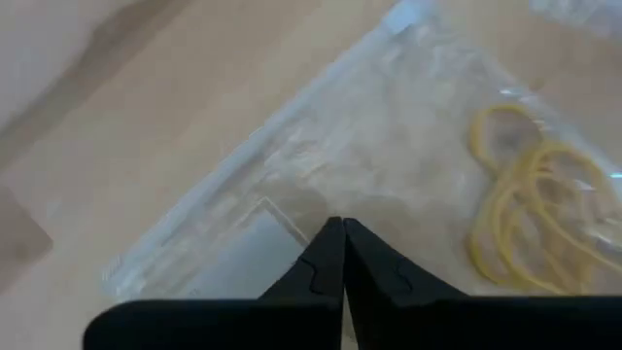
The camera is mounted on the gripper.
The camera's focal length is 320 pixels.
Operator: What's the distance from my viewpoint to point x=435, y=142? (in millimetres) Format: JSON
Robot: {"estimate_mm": 123}
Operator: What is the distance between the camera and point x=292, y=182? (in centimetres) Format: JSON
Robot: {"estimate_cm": 11.6}
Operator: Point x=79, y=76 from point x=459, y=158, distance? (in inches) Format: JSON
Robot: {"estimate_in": 5.9}
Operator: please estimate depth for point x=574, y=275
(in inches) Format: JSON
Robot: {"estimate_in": 4.6}
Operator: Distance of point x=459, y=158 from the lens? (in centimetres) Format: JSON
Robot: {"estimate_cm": 12.3}
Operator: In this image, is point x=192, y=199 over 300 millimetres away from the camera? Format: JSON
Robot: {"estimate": false}
